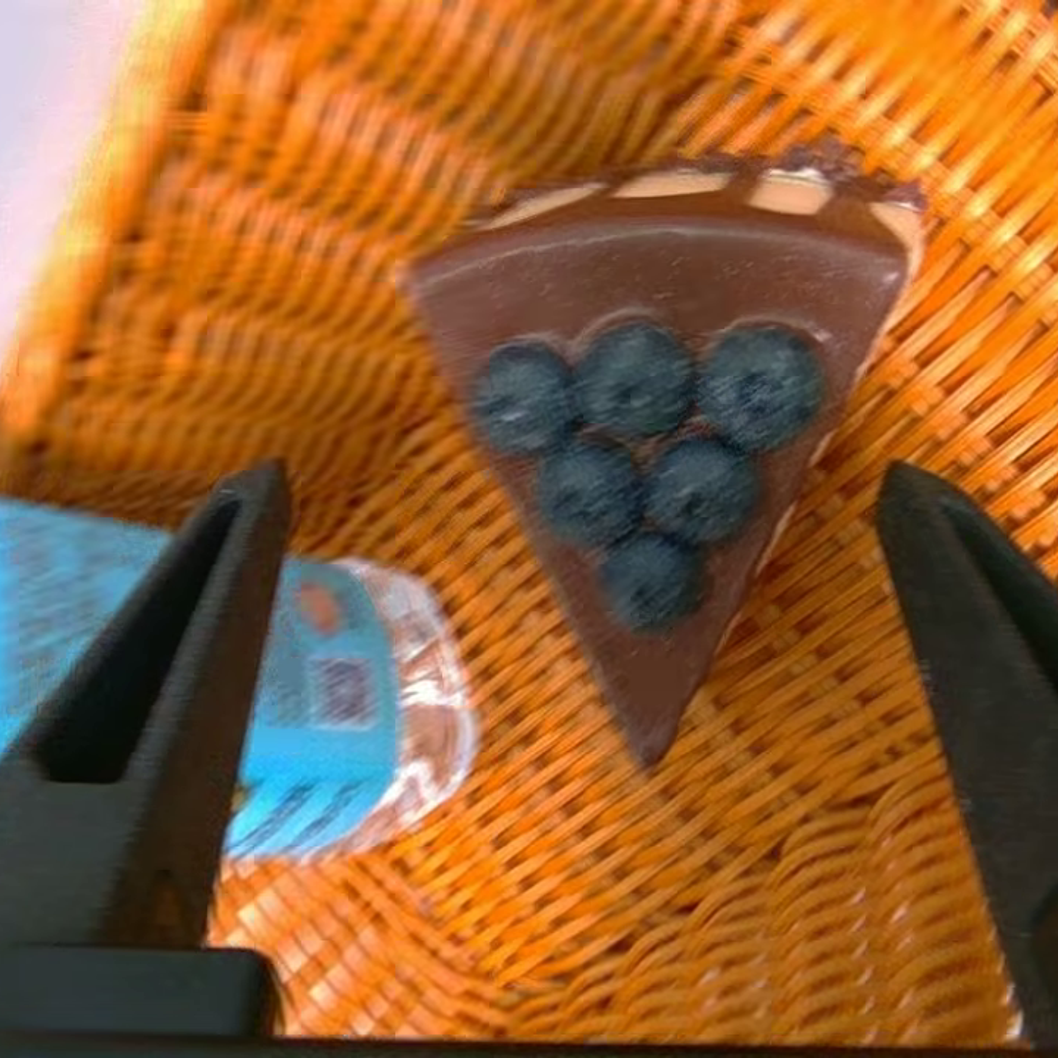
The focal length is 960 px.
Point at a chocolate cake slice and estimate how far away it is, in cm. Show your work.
Position in the image: (656, 310)
Edge pixels: (405, 282), (798, 486)
Span in the image = √((798 − 405)² + (486 − 282)²) = 443 px
True span ≈ 6.5 cm
Depth = focal length × true span / span in the image = 960 × 6.5 / 443 = 14.1 cm
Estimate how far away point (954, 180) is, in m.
0.159
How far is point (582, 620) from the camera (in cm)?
15.5
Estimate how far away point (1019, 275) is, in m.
0.157
